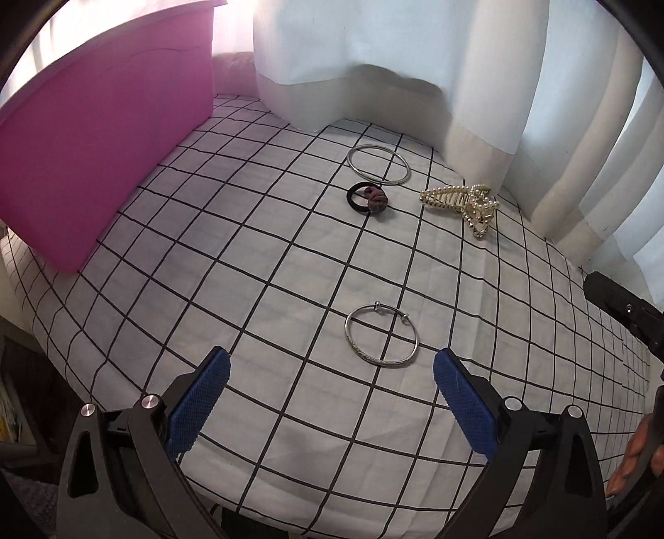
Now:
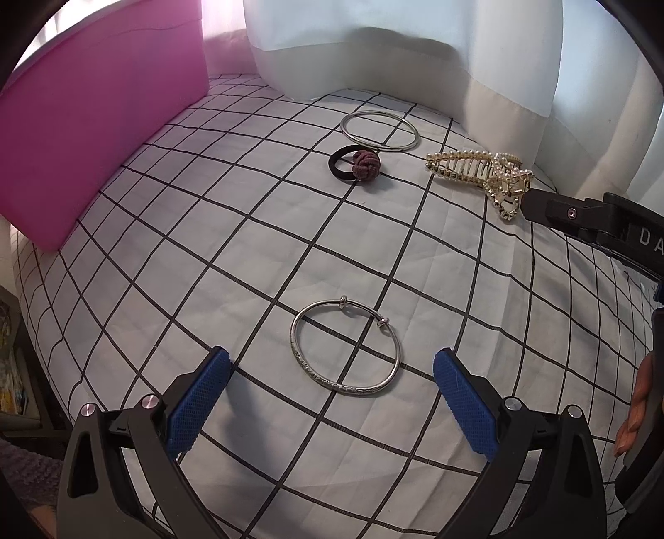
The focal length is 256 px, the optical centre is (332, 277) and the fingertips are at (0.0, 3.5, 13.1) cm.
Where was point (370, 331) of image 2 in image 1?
[396, 323]
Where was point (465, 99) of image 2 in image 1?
[446, 134]
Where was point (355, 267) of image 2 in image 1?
[380, 280]
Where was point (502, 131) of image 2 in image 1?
[477, 165]
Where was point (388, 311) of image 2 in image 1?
[405, 309]
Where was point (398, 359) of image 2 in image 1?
[416, 340]
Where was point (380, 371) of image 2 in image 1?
[406, 349]
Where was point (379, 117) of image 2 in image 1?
[376, 150]
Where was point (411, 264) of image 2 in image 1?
[417, 276]
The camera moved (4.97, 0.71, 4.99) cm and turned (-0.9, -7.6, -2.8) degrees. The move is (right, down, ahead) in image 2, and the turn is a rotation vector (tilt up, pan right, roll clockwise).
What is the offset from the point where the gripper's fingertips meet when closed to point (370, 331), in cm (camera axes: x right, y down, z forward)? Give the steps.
Same point in image 1: (396, 323)
Lens distortion: small
Corrected for the turn = (396, 323) rotated by (0.9, 7.6, 2.8) degrees = (431, 325)
Disparity in x = 431 - 370 = 61 px
Pixels from centre = 431 - 332 = 99 px
Depth = (focal length · move right - pixels from centre · move ahead) / disparity = (256 · 4.97 - 99 · 4.99) / 61 = (1272.32 - 494.01) / 61 = 778.31 / 61 = 12.8 cm
Right of the camera = (x - centre x) · depth / focal length = (370 - 332) · 12.8 / 256 = 1.9 cm
Down from the camera = (y - centre y) · depth / focal length = (331 - 277) · 12.8 / 256 = 2.7 cm
From the fingertips = (right, down, depth) - fingertips = (1.9, 2.7, 12.8) - (0.0, 3.5, 13.1) = (1.9, -0.8, -0.3) cm
Between the fingers? yes
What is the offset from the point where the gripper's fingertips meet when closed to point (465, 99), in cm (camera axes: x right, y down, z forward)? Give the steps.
Same point in image 1: (446, 134)
Lens distortion: too large to triangulate
Depth by eye ≈ 19.0 cm
Right of the camera ≈ 13.7 cm
Down from the camera ≈ -18.4 cm
From the fingertips = (right, down, depth) - fingertips = (13.7, -18.4, 19.0) - (0.0, 3.5, 13.1) = (13.7, -21.9, 5.9) cm
Between the fingers? no
